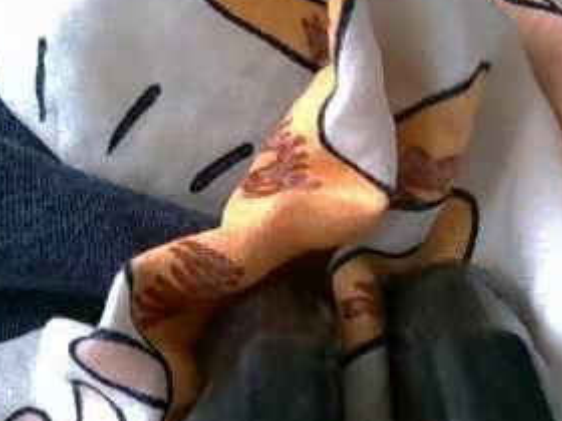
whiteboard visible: Nope.
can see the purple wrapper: Nope.
